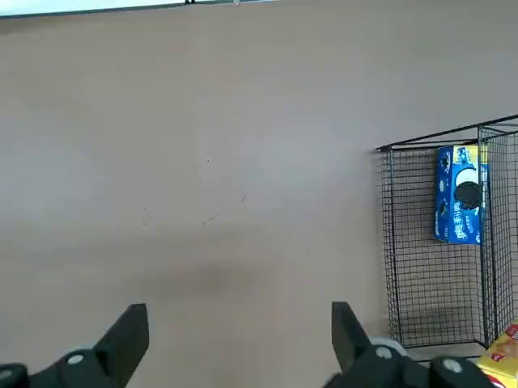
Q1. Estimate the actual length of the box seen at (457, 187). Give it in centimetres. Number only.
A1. 17.4

